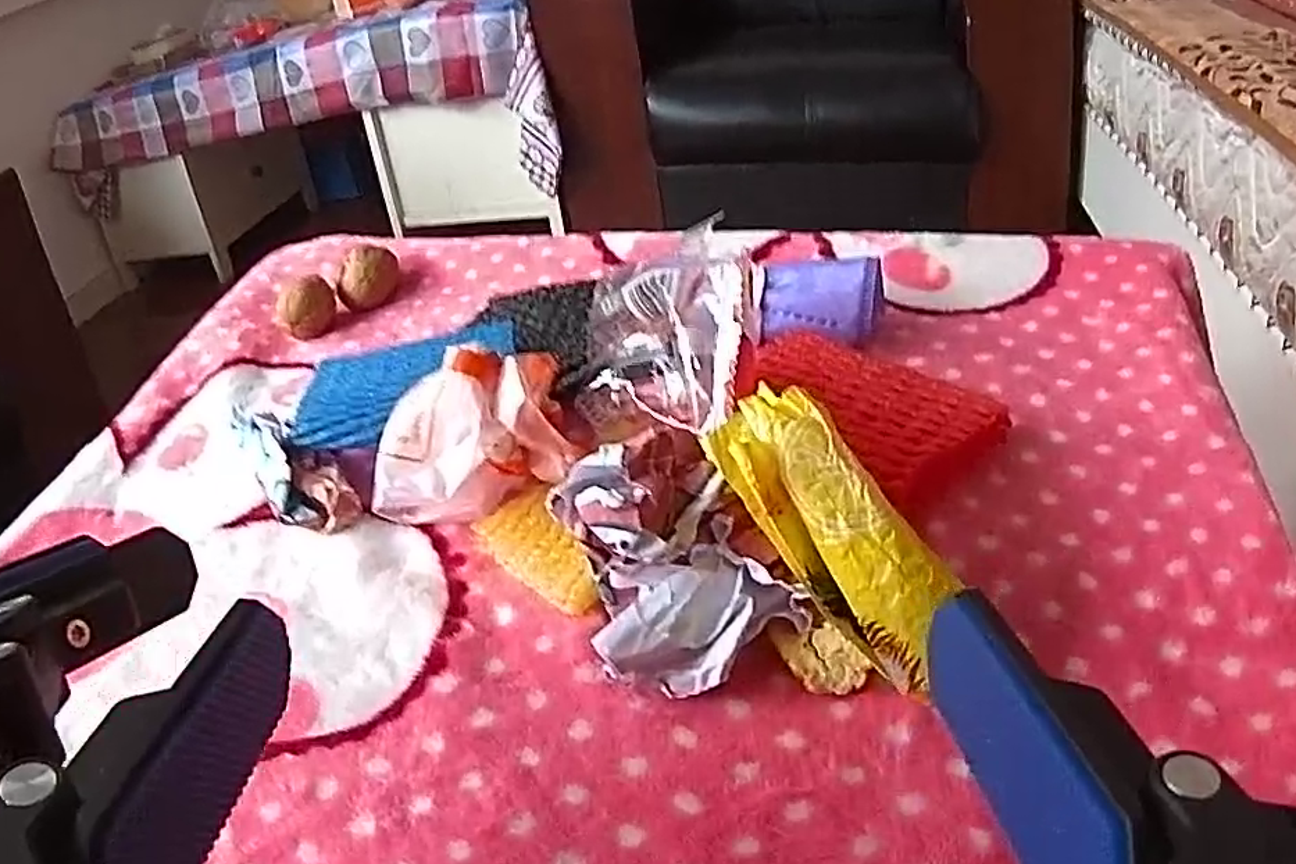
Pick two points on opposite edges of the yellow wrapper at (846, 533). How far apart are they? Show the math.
Real size ≈ 3.0 cm
Opposite edges: (794, 574), (886, 502)
Apparent size = √((886 − 794)² + (574 − 502)²) = 117 px
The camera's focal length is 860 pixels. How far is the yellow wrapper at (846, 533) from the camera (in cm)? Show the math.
Distance = focal length × real size / apparent size = 860 × 3.0 / 117 = 22.1 cm
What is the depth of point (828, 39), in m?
1.468
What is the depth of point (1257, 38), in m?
0.753
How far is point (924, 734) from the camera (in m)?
0.197
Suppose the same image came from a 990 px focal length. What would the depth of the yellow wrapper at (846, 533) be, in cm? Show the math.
Distance = focal length × real size / apparent size = 990 × 3.0 / 117 = 25.4 cm
